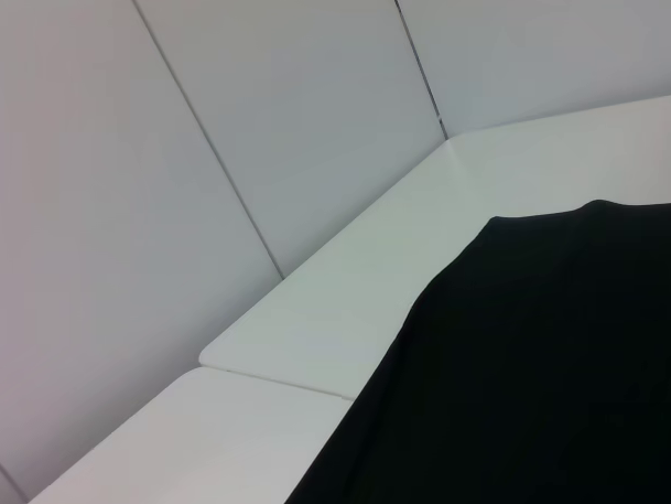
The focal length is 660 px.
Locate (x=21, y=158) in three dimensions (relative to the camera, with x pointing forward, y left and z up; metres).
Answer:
(0.724, 0.333, 0.100)

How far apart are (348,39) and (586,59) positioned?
33.3cm

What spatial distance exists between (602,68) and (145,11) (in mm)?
591

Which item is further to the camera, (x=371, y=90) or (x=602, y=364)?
(x=371, y=90)

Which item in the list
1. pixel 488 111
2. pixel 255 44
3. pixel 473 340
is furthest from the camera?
pixel 488 111

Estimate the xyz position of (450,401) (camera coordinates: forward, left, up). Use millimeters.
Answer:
(519, -89, -117)

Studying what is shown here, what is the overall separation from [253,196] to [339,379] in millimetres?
360

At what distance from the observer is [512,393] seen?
497 millimetres

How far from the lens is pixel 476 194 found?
0.88 metres

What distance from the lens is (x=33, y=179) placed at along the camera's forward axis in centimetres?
73.4

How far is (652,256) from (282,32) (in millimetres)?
569

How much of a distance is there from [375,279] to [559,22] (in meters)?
0.44

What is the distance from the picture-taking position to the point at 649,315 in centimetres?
50.7

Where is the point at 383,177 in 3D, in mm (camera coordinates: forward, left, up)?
(1056, -77, 119)

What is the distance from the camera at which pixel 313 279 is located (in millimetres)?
873

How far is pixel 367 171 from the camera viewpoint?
103.3cm

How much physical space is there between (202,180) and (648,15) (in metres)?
0.59

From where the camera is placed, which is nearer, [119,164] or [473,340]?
[473,340]

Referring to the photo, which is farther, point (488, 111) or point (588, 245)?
point (488, 111)

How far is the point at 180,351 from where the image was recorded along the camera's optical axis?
33.87 inches

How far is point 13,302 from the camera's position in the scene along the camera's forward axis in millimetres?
733

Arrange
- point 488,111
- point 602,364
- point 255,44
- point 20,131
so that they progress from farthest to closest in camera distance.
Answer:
1. point 488,111
2. point 255,44
3. point 20,131
4. point 602,364

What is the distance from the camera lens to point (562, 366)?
0.50 meters
